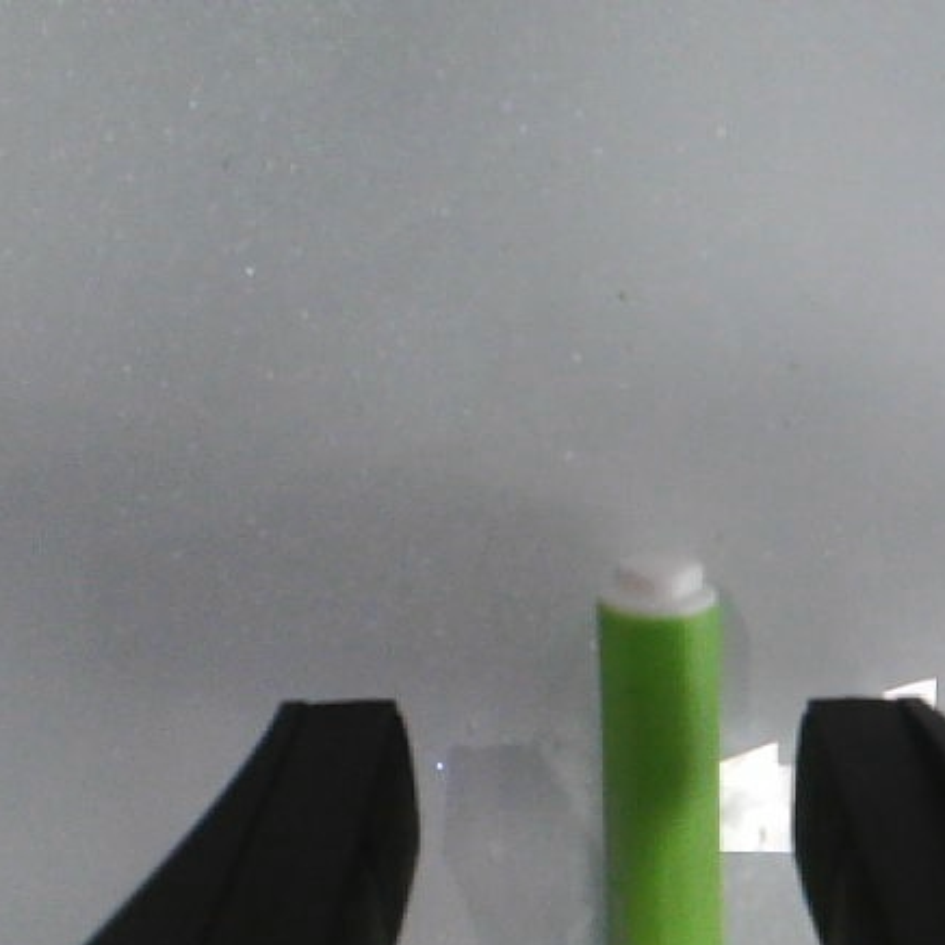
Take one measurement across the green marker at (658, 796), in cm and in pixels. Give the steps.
True size ≈ 1.6 cm
Opposite edges: (604, 797), (719, 796)
Size in pixels = √((719 − 604)² + (797 − 796)²) = 115 px
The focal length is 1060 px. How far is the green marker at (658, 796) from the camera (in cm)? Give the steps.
Distance from the camera = focal length × true size / size in pixels = 1060 × 1.6 / 115 = 14.7 cm
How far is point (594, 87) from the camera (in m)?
0.14
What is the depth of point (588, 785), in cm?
15.1
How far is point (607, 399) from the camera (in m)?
0.14
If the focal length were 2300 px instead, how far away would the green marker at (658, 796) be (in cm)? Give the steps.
Distance from the camera = focal length × true size / size in pixels = 2300 × 1.6 / 115 = 32.0 cm
